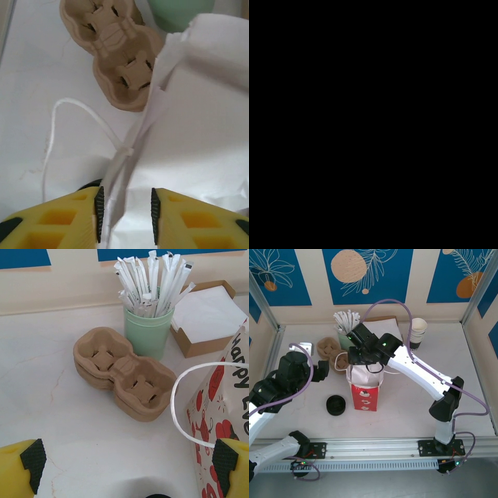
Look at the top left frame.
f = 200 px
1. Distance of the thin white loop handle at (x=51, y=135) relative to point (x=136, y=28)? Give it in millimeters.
277 millimeters.
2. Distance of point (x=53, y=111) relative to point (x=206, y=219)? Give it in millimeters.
414 millimeters.
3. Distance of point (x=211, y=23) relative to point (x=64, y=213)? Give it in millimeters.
99 millimeters.
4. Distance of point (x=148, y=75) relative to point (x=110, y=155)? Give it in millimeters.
162 millimeters.
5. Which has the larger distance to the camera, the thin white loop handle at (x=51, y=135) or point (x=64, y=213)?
The thin white loop handle at (x=51, y=135).
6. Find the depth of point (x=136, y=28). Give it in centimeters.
28.0 centimeters.
